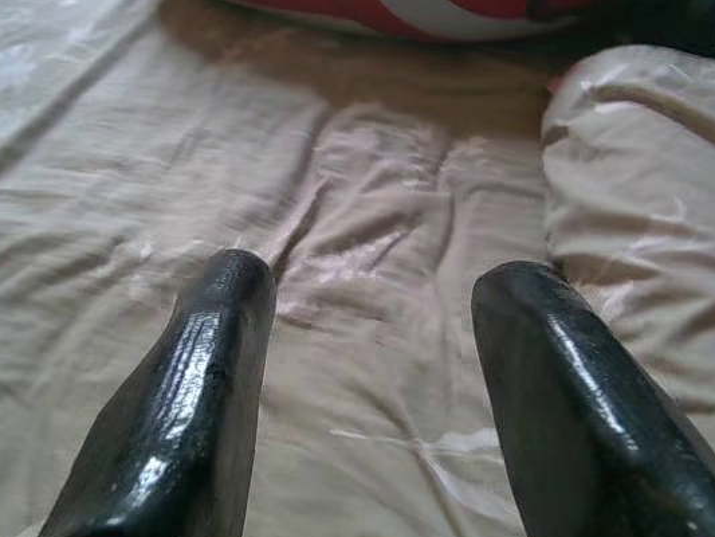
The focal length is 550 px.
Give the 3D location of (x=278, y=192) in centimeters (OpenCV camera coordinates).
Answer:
(-7.5, -7.2, 50.3)

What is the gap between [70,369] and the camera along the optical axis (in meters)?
0.377

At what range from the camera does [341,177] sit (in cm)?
52.6

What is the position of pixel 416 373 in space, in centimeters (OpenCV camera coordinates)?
(4.3, 7.7, 40.0)

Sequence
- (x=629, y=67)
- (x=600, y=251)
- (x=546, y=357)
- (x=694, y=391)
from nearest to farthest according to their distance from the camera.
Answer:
(x=546, y=357), (x=694, y=391), (x=600, y=251), (x=629, y=67)

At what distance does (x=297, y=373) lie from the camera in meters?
0.393

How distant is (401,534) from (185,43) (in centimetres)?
58.5

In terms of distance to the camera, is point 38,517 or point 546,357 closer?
point 546,357

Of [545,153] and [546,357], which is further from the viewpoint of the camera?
[545,153]

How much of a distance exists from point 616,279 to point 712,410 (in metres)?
0.114

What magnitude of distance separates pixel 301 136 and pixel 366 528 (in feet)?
1.242

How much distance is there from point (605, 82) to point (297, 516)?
445mm

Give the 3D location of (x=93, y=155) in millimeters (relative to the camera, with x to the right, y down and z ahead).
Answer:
(-258, -111, 510)

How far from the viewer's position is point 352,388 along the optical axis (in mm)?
389

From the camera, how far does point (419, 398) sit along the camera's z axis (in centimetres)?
38.8

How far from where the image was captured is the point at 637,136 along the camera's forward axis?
438 millimetres

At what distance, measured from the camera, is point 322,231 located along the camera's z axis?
1.572ft

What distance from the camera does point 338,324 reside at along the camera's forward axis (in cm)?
42.2

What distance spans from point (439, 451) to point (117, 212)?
1.097 ft

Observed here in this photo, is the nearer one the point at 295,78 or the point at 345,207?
the point at 345,207

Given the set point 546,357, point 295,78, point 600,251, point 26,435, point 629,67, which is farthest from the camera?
point 295,78

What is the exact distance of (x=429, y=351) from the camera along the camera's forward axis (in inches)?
16.27

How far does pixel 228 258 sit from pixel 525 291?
51 mm
